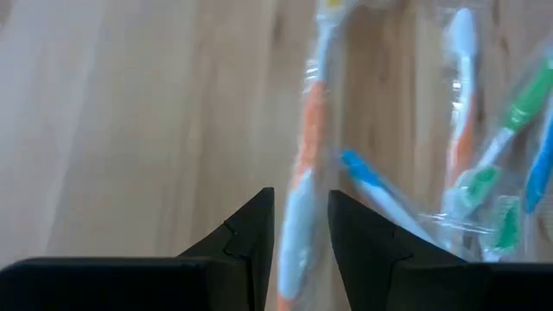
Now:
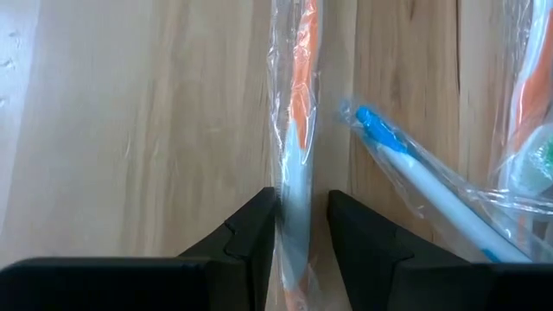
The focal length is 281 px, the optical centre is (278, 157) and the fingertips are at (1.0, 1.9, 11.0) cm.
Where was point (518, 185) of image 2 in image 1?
[452, 210]
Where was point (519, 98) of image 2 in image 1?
[453, 152]
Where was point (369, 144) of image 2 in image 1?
[353, 178]
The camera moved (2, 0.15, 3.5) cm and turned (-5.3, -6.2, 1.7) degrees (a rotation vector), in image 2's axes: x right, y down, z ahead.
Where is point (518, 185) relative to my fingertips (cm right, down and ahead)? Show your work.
Match in image 1: (452, 210)
Lens distortion: small
With the camera's turn undone = (452, 210) rotated by (5.3, 6.2, -1.7) degrees = (496, 181)
Shift in x = 496 - 518 = -22 px
Pixels from centre = 496 - 278 = 218 px
Depth = (focal length × move right - pixels from centre × move ahead) / shift = (281 × 2 - 218 × 3.5) / (-22) = (562 - 763) / (-22) = -201 / (-22) = 9.1 cm
Right of the camera = (x - centre x) × depth / focal length = (518 - 278) × 9.1 / 281 = 7.8 cm
Down from the camera = (y - centre y) × depth / focal length = (185 - 157) × 9.1 / 281 = 0.9 cm
Offset = (right, down, depth) - fingertips = (7.8, 0.9, 9.1) - (1.0, 1.9, 11.0) = (6.8, -1.0, -1.9) cm
Between the fingers? no
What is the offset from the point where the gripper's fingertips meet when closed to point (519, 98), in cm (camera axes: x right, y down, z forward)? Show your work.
Match in image 1: (453, 152)
Lens distortion: small
With the camera's turn undone = (453, 152) rotated by (5.3, 6.2, -1.7) degrees = (499, 118)
Shift in x = 499 - 519 = -20 px
Pixels from centre = 499 - 278 = 221 px
Depth = (focal length × move right - pixels from centre × move ahead) / shift = (281 × 2 - 221 × 3.5) / (-20) = (562 - 773.5) / (-20) = -211.5 / (-20) = 10.6 cm
Right of the camera = (x - centre x) × depth / focal length = (519 - 278) × 10.6 / 281 = 9.1 cm
Down from the camera = (y - centre y) × depth / focal length = (98 - 157) × 10.6 / 281 = -2.2 cm
Offset = (right, down, depth) - fingertips = (9.1, -2.2, 10.6) - (1.0, 1.9, 11.0) = (8.1, -4.1, -0.4) cm
Between the fingers? no
